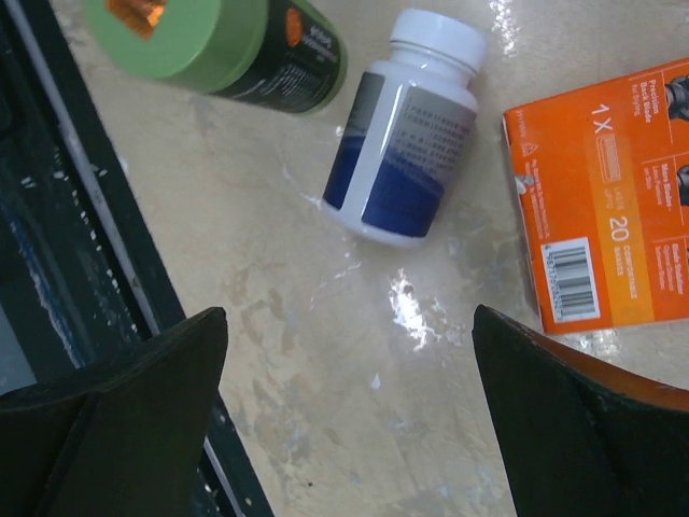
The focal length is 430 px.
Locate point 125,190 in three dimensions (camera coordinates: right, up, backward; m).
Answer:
(-0.145, 0.048, -0.269)

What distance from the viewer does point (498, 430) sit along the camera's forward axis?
123 millimetres

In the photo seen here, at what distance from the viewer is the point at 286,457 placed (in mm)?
276

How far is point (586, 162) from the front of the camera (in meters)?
0.165

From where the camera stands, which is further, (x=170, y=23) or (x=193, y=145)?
(x=193, y=145)

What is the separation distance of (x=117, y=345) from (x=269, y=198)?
15.9 cm

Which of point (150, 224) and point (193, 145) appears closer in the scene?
point (193, 145)

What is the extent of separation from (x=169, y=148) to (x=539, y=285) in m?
0.215

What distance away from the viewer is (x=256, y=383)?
27.0 centimetres

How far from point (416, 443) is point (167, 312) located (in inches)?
7.04

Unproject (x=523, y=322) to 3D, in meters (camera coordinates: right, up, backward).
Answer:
(0.085, -0.029, -0.211)

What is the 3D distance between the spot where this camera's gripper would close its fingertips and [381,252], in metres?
0.081

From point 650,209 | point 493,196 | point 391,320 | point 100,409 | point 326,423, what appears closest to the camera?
point 100,409

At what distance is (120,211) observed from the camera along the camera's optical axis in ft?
0.901

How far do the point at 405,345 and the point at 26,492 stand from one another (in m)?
0.188

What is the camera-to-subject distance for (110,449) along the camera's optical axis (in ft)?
0.254

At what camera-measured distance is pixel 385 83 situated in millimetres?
158

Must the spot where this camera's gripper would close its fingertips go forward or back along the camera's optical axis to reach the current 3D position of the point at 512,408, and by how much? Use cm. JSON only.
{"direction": "back", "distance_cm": 3.8}

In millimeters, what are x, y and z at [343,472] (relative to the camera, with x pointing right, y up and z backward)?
(-6, -130, -265)

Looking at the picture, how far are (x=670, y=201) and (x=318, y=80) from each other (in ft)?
0.491

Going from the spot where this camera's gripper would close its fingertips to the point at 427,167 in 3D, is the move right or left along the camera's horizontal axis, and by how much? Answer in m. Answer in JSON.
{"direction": "right", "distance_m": 0.031}

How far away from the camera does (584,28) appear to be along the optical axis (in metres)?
0.176

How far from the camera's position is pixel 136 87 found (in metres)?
0.247

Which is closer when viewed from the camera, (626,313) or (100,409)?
(100,409)

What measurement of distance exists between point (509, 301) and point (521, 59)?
11.1 cm

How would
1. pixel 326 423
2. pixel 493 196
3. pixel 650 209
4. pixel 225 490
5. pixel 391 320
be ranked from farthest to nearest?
pixel 225 490 > pixel 326 423 > pixel 391 320 > pixel 493 196 > pixel 650 209

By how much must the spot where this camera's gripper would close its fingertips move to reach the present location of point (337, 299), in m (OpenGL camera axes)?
(-0.007, -0.002, -0.090)
